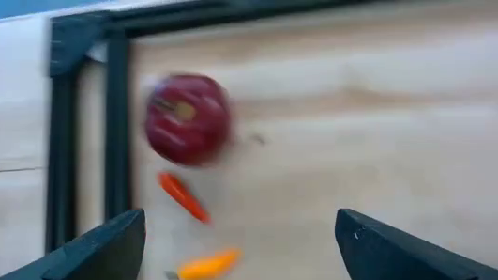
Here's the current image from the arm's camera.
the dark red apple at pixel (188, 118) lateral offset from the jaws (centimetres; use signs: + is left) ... +3
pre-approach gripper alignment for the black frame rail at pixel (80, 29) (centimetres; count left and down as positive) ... +14, -8
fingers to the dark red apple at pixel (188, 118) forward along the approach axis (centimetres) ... 11
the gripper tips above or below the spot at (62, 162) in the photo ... below
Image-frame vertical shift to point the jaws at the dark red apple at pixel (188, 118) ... up
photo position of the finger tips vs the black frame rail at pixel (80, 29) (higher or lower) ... lower
